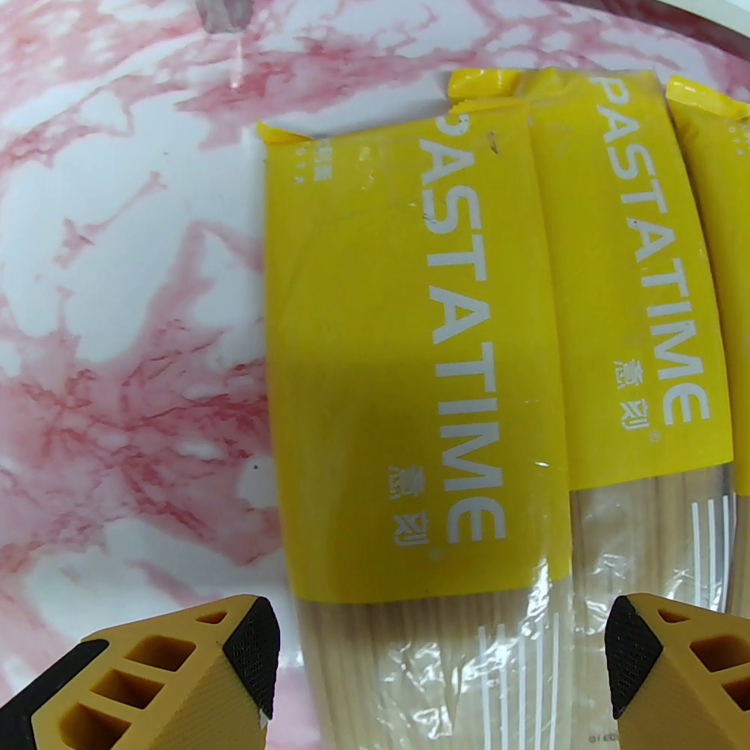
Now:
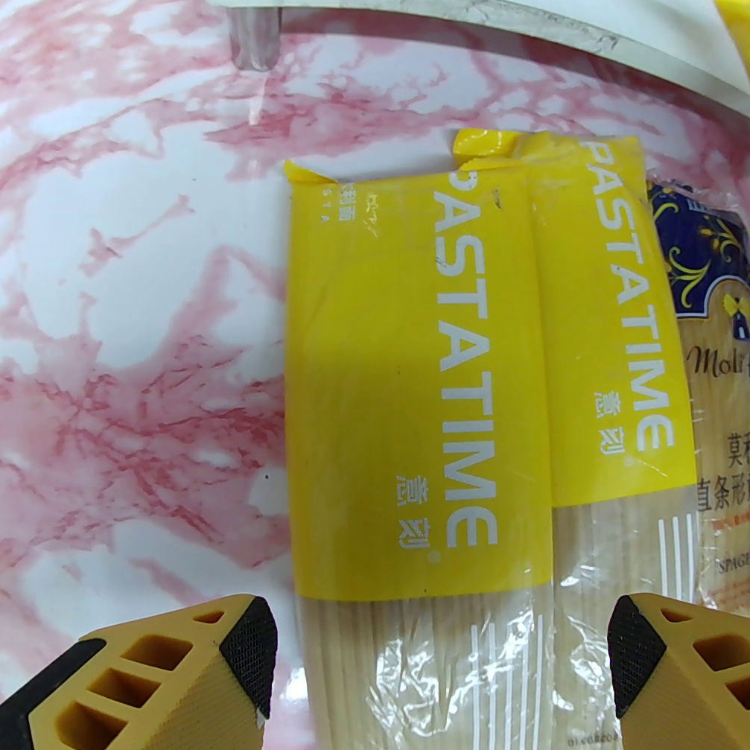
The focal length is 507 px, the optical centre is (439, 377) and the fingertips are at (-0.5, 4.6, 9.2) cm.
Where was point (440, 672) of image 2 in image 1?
[445, 675]
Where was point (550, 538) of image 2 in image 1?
[568, 525]
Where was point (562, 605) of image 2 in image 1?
[584, 599]
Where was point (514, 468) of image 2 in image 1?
[522, 451]
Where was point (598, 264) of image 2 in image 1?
[615, 213]
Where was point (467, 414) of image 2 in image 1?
[466, 392]
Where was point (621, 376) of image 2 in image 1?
[643, 342]
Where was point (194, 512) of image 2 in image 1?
[183, 508]
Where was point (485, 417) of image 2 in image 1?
[488, 395]
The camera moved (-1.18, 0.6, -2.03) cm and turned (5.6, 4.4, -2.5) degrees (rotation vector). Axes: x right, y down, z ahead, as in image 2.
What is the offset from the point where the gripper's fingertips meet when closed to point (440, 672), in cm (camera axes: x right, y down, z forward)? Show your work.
Match in image 1: (445, 675)
Lens distortion: small
With the camera's turn undone = (445, 675) rotated by (-5.6, -4.4, 2.5) degrees = (390, 746)
Disparity in y = 746 - 672 = 74 px
Pixels from centre = 746 - 377 = 369 px
Depth = (focal length · move down - pixels from centre · move ahead) / disparity = (507 · 0.6 - 369 · (-2.03)) / 74 = (304.2 - (-749.07)) / 74 = 1053.27 / 74 = 14.2 cm
Right of the camera ≈ 0.0 cm
Down from the camera ≈ 9.5 cm
Offset = (right, down, depth) - fingertips = (0.0, 9.5, 14.2) - (-0.5, 4.6, 9.2) = (0.5, 4.9, 5.0) cm
Between the fingers? no
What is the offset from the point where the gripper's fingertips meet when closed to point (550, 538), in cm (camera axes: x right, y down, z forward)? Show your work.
Match in image 1: (568, 525)
Lens distortion: small
With the camera's turn undone = (568, 525) rotated by (-5.6, -4.4, 2.5) degrees = (523, 582)
Disparity in y = 582 - 538 = 44 px
Pixels from centre = 582 - 377 = 205 px
Depth = (focal length · move down - pixels from centre · move ahead) / disparity = (507 · 0.6 - 205 · (-2.03)) / 44 = (304.2 - (-416.15)) / 44 = 720.35 / 44 = 16.4 cm
Right of the camera ≈ 3.8 cm
Down from the camera ≈ 5.5 cm
Offset = (right, down, depth) - fingertips = (3.8, 5.5, 16.4) - (-0.5, 4.6, 9.2) = (4.3, 0.9, 7.2) cm
Between the fingers? no
